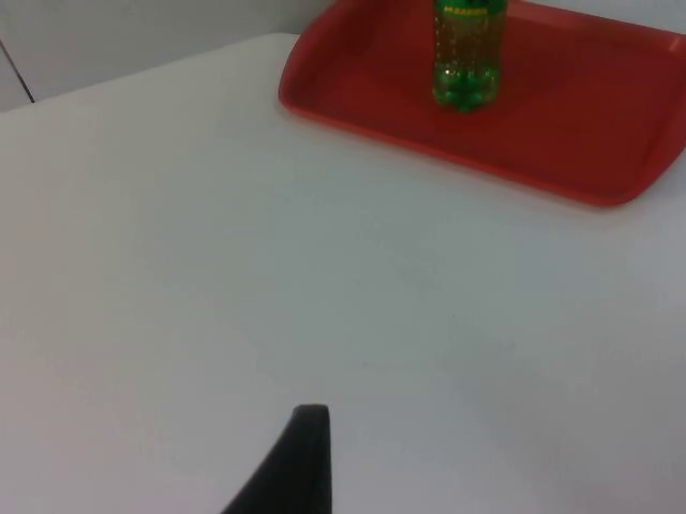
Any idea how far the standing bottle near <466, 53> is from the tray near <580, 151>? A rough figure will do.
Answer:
Around 13 cm
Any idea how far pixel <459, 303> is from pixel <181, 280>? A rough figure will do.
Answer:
Around 22 cm
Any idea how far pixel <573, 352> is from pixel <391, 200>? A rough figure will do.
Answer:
Around 20 cm
